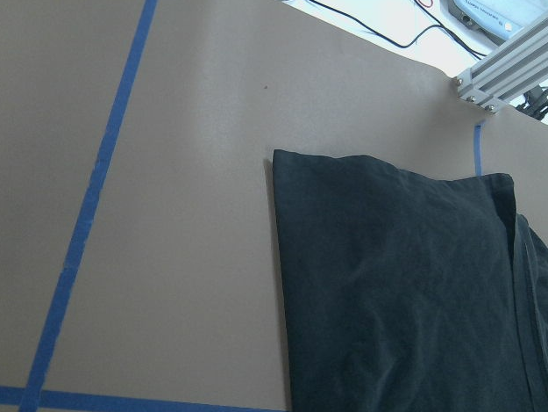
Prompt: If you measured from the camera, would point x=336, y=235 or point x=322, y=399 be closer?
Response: Point x=322, y=399

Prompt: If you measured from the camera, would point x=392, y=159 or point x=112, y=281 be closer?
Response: Point x=112, y=281

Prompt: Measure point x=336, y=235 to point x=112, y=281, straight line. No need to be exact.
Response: About 191 millimetres

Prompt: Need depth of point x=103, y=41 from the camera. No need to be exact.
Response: About 343 millimetres

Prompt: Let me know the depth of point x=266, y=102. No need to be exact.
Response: About 393 millimetres

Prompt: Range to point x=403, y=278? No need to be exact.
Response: About 389 millimetres

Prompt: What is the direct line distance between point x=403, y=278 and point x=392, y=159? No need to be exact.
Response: About 128 millimetres

